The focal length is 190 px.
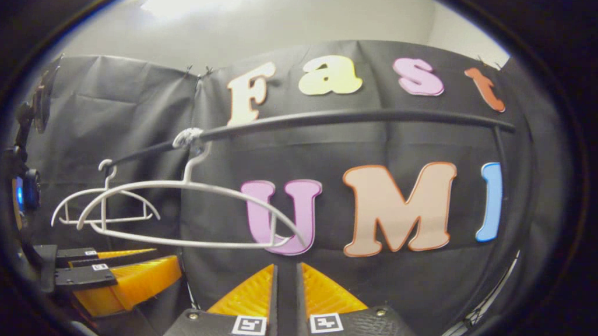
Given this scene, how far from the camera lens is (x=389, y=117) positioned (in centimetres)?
19.7

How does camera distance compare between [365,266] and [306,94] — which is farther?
[306,94]

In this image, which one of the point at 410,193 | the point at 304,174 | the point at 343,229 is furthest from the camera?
the point at 304,174

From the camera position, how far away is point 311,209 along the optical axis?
54.3cm

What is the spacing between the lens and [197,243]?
20.7cm

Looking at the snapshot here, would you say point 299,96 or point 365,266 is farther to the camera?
point 299,96

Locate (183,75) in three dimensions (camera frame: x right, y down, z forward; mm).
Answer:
(-655, -647, 818)

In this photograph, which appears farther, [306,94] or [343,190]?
[306,94]

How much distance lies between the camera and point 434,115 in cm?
18.7

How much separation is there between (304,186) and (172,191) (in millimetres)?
526

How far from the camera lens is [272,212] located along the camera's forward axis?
260mm

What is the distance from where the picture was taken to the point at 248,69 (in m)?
0.825

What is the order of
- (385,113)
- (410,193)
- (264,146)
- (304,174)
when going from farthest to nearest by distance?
(264,146) → (304,174) → (410,193) → (385,113)

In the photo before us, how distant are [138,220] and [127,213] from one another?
2.19 inches

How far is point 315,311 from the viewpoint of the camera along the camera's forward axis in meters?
0.061

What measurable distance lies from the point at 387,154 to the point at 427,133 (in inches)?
6.75

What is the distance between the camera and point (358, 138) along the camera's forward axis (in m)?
0.536

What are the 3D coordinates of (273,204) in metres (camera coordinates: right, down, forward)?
(-0.084, 0.134, 0.586)

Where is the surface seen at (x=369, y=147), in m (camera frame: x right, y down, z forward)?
(0.209, -0.074, 0.520)

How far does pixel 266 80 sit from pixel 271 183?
1.748ft

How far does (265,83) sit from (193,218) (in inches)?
28.42

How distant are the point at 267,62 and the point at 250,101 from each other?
29.8cm

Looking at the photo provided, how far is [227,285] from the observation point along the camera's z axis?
559 mm
